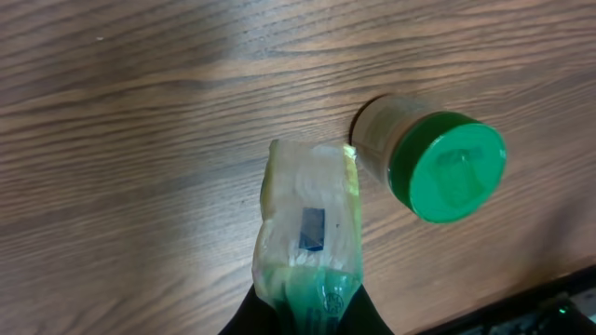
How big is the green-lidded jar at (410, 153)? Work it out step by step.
True size: about 10.1 cm
Edge pixels: (352, 130), (495, 187)
Size in pixels = sqrt((495 - 352)^2 + (187 - 130)^2) = 154 px
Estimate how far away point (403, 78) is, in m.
0.234
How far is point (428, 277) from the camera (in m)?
0.348
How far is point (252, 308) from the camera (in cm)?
6.4
